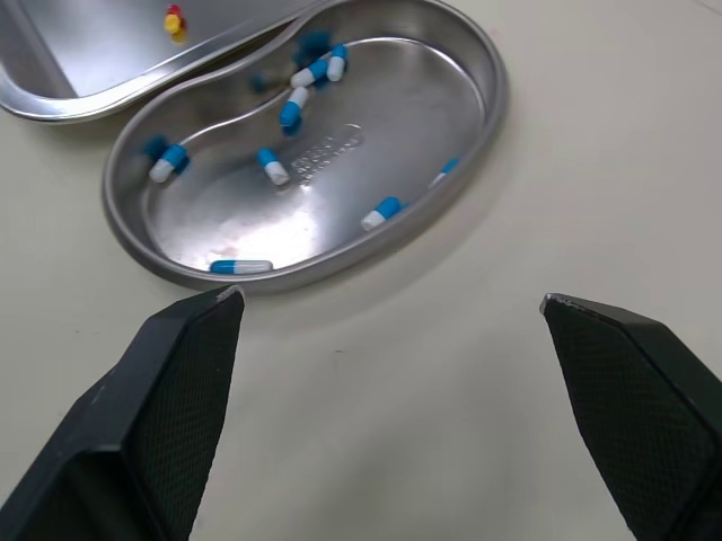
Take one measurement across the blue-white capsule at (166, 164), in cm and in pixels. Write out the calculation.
True size ≈ 2.0 cm
Endpoints: (152, 179), (183, 147)
Size in the image = √((183 - 152)² + (179 - 147)²) = 45 px
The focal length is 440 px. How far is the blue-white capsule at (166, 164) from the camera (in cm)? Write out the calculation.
Distance from the camera = focal length × true size / size in the image = 440 × 2.0 / 45 = 19.6 cm
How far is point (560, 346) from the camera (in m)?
0.097
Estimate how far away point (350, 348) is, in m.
0.156
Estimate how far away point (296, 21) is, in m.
0.203
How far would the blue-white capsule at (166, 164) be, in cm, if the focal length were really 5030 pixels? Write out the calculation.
Distance from the camera = focal length × true size / size in the image = 5030 × 2.0 / 45 = 223.6 cm
